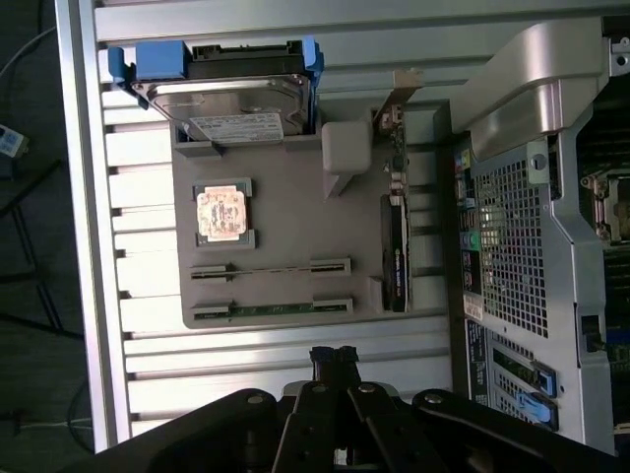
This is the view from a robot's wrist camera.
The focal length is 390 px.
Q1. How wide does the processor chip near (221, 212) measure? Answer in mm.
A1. Just about 43 mm.

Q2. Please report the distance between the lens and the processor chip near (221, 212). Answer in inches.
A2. About 13.8 in from the camera.

